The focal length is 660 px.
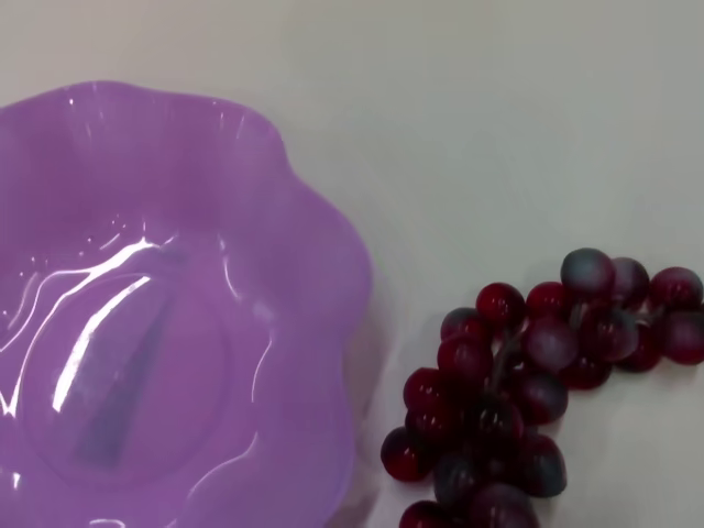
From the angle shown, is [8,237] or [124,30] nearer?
[8,237]

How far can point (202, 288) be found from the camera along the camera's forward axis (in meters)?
0.305

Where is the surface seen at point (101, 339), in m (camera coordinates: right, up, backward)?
(-0.116, -0.033, -0.302)

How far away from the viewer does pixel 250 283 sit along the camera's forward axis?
301mm

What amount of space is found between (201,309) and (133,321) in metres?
0.031

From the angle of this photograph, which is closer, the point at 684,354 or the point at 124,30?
the point at 684,354

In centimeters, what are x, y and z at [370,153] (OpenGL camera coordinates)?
(0.5, 5.3, -31.4)

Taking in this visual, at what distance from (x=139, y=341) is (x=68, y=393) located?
3.6 centimetres

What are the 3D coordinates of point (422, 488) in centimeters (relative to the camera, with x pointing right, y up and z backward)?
(2.6, -9.2, -27.5)

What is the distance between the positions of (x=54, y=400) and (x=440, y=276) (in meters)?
0.177

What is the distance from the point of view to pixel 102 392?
0.293 metres

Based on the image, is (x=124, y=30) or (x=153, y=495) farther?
(x=124, y=30)

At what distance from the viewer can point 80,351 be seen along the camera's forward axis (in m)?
0.301

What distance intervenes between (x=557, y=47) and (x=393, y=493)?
0.218 meters

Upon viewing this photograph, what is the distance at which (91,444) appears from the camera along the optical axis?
284 millimetres

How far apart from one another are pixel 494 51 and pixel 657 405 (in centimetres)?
17.8

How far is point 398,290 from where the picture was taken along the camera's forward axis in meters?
0.294

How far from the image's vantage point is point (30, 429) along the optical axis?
288 mm

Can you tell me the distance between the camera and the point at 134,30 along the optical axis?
1.197 ft

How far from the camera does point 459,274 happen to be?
0.291m

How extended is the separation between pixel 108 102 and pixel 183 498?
165mm
